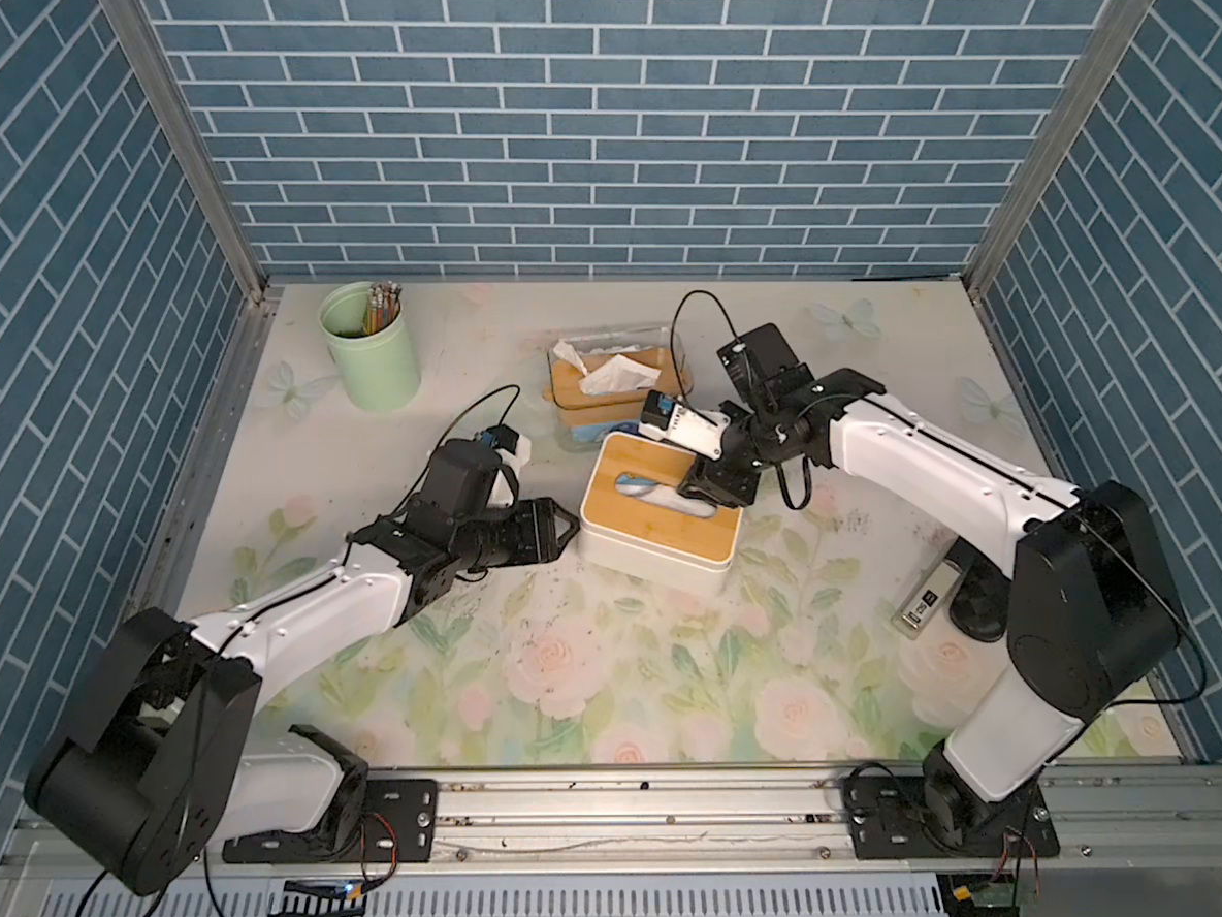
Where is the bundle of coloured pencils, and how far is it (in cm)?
(383, 301), 96.0 cm
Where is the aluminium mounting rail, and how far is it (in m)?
(1172, 819), 0.772 m
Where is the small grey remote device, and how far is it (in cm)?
(918, 611), 86.0 cm
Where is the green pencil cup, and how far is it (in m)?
(379, 369), 0.983 m
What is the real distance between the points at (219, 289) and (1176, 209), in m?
1.276
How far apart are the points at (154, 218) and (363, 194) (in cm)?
27.8
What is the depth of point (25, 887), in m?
0.719
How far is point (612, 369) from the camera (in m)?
0.971
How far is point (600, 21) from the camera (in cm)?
93.3
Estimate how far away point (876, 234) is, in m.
1.215
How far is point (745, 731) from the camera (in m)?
0.811
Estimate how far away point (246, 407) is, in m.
1.078
